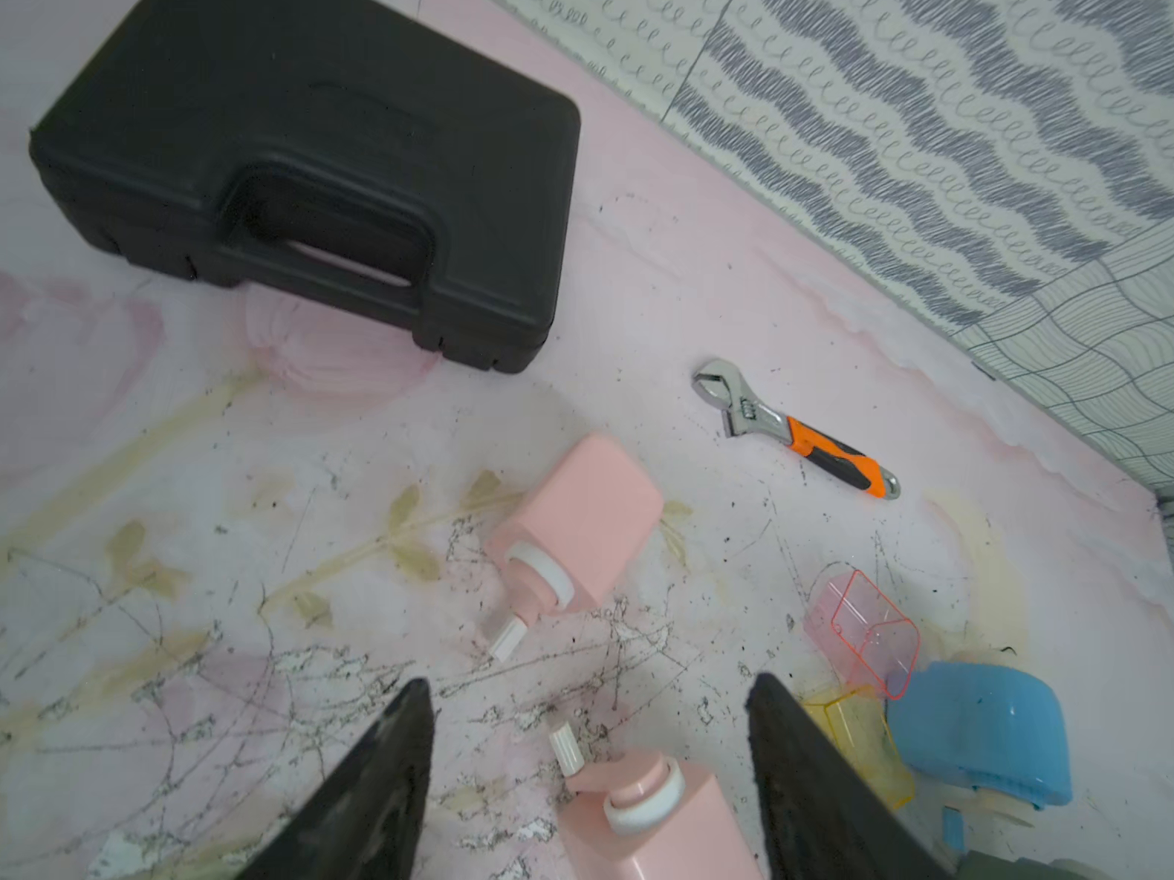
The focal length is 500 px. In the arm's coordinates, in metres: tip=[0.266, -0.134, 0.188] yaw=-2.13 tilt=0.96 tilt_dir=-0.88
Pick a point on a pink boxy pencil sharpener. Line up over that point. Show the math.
Pink boxy pencil sharpener: pixel (661, 822)
Going straight down, the gripper lands at: (437, 678)
Offset right in the image ≈ 0.077 m
Offset up in the image ≈ -0.046 m
Image right, in the arm's axes = (cos(yaw), sin(yaw)) = (cos(-2.13), sin(-2.13)) = (-0.531, -0.848)
Image up, in the arm's axes = (-sin(yaw), cos(yaw)) = (0.848, -0.531)
Move = offset right × image right + offset up × image up = 0.077 × (-0.531, -0.848) + (-0.046) × (0.848, -0.531) = (-0.080, -0.041) m
New position = tip + move = (0.266, -0.134) + (-0.080, -0.041) = (0.186, -0.175) m
Distance to move = √((-0.080)² + (-0.041)²) = 0.090 m
Lined up already (within 0.02 m)? 0.090 ≥ 0.02, so no
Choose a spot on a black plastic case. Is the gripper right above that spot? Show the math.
Black plastic case: pixel (306, 143)
Going straight down, the gripper lands at: (437, 678)
Offset right in the image ≈ -0.102 m
Offset up in the image ≈ 0.227 m
Image right, in the arm's axes = (cos(yaw), sin(yaw)) = (cos(-2.13), sin(-2.13)) = (-0.531, -0.848)
Image up, in the arm's axes = (-sin(yaw), cos(yaw)) = (0.848, -0.531)
Move = offset right × image right + offset up × image up = -0.102 × (-0.531, -0.848) + 0.227 × (0.848, -0.531) = (0.247, -0.034) m
New position = tip + move = (0.266, -0.134) + (0.247, -0.034) = (0.513, -0.168) m
Distance to move = √(0.247² + (-0.034)²) = 0.249 m
Lined up (within 0.02 m)? 0.249 ≥ 0.02, so no
